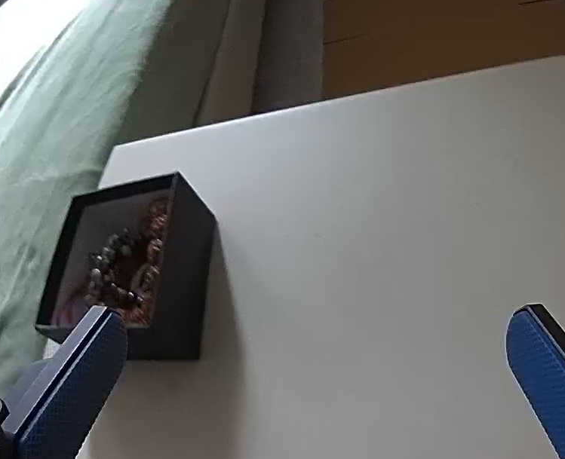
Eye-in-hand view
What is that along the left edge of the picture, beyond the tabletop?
Pale green fabric
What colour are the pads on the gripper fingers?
The gripper pads are blue.
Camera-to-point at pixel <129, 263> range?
32.6 centimeters
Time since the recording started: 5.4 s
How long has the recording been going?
5.4 seconds
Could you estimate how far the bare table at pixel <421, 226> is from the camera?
28.9 centimeters
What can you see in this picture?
An open dark box with bead jewellery inside sits on a white surface next to green fabric, with two blue gripper fingers reaching in from the edges.
